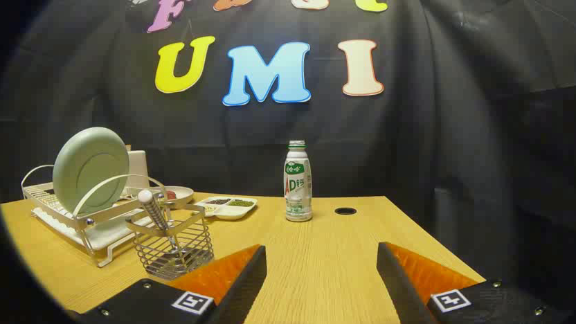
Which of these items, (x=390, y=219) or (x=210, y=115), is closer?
(x=390, y=219)

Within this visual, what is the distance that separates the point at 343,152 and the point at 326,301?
66.1 cm

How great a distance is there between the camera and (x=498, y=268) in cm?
37.3

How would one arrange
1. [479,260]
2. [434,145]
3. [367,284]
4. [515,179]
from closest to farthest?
[367,284] < [515,179] < [479,260] < [434,145]

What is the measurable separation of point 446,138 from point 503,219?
0.39 metres

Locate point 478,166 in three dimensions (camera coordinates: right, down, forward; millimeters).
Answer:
(581, 19, 518)

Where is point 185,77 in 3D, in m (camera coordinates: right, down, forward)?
(-0.453, -0.400, 0.838)

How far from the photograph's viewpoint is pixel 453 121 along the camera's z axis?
0.62 m

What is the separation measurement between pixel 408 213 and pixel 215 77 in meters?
0.97

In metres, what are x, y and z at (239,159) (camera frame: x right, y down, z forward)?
(-0.181, -0.010, 0.839)

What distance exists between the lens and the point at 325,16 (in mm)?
779

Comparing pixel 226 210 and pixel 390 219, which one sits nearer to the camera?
pixel 390 219

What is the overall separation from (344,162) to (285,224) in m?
0.43

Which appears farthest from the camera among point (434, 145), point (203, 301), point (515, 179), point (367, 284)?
point (434, 145)

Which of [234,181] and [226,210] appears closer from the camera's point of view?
[226,210]

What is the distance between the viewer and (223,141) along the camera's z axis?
0.84 m

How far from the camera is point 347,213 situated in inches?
20.43

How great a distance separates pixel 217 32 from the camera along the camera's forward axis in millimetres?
818

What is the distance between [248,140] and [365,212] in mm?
516

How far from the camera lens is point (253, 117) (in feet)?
2.71

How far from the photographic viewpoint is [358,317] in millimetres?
158

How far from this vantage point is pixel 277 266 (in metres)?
0.28

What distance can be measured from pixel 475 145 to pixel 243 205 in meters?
0.73
